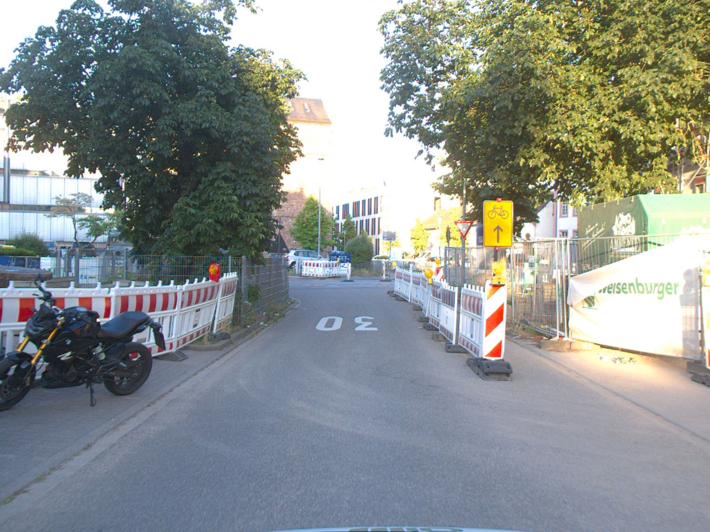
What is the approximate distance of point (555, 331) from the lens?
1458 centimetres

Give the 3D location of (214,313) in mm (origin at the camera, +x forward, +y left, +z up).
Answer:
(13176, 2575, -825)

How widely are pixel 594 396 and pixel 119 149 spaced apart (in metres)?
11.9

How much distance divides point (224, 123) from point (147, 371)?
8447mm

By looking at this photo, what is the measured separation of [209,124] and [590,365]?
29.6 feet

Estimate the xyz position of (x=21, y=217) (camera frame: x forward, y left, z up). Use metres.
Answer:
(80.48, 37.18, 5.13)

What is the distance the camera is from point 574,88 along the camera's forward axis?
14.5 metres

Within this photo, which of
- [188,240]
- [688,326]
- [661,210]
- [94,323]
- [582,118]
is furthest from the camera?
[188,240]

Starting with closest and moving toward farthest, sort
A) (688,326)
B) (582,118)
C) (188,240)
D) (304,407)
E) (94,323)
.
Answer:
(94,323) < (304,407) < (688,326) < (582,118) < (188,240)

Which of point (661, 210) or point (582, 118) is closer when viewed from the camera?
point (661, 210)

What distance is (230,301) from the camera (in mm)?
14580

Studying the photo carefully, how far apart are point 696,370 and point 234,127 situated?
10.3m

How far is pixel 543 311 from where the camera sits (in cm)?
1739

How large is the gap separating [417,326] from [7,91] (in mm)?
10426

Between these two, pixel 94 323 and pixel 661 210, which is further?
pixel 661 210

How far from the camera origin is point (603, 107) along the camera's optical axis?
14.3 metres

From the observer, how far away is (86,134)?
57.3ft

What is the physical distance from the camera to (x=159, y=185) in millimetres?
16416

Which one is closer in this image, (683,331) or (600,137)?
(683,331)

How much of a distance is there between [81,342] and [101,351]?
0.92 feet

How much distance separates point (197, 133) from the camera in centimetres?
1738

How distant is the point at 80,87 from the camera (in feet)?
55.9

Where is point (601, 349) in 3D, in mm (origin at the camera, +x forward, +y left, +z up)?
(12874, -4442, -1438)
